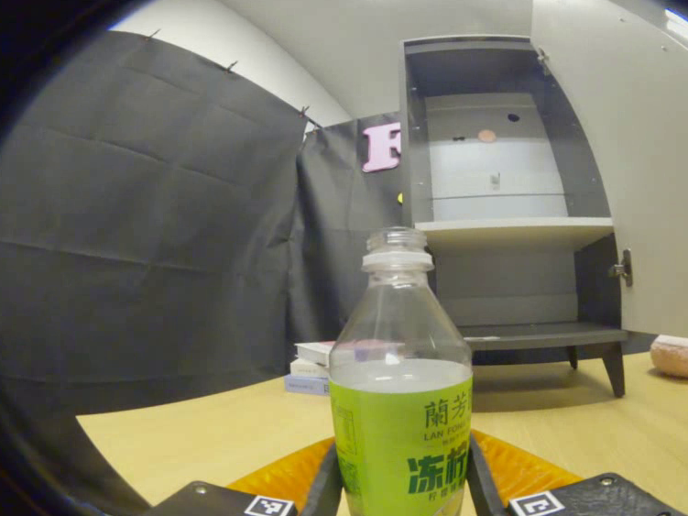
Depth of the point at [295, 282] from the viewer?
0.416 meters.
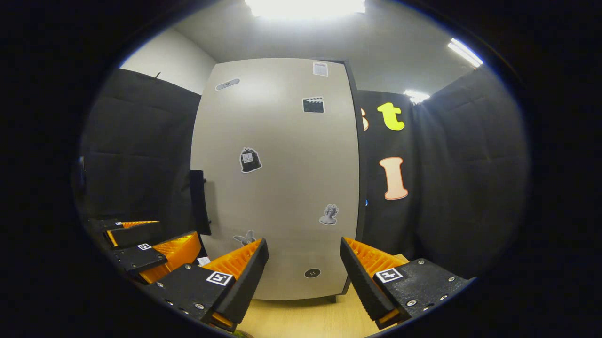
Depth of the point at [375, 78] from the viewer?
1.001 meters.
